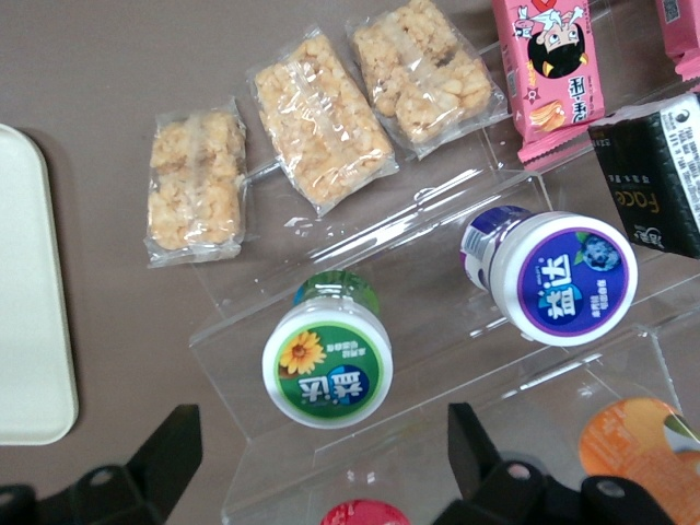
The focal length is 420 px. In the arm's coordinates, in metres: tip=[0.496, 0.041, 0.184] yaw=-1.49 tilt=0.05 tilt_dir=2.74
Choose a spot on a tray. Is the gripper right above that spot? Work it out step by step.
Tray: at (33, 317)
Spot straight below the gripper: (332, 382)
Offset right in the picture ≈ -0.265 m
Offset up in the picture ≈ -0.022 m, ignoring height (the point only appears above the landing spot because of the viewpoint)
Picture right, in the arm's axes = (cos(yaw), sin(yaw)) = (cos(-1.49), sin(-1.49)) = (0.081, -0.997)
Picture up, in the arm's axes = (-sin(yaw), cos(yaw)) = (0.997, 0.081)
Move = offset right × picture right + offset up × picture up = -0.265 × (0.081, -0.997) + (-0.022) × (0.997, 0.081) = (-0.043, 0.262) m
New position = tip + move = (0.496, 0.041) + (-0.043, 0.262) = (0.453, 0.303) m
Distance to move = √((-0.043)² + 0.262²) = 0.266 m
Lined up (within 0.02 m)? 0.266 ≥ 0.02, so no
